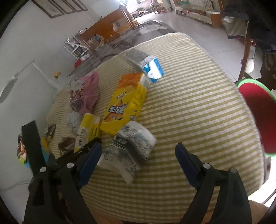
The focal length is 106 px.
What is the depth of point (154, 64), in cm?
18.9
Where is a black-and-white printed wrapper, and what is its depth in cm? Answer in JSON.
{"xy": [132, 146], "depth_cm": 13.8}
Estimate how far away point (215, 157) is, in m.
0.112
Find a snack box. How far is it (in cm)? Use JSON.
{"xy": [125, 103], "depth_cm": 18.9}
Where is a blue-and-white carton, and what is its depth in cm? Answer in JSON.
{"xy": [153, 68], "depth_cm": 19.5}
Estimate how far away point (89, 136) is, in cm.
20.4
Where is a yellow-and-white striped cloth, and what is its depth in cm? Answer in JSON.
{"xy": [198, 107], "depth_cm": 15.7}
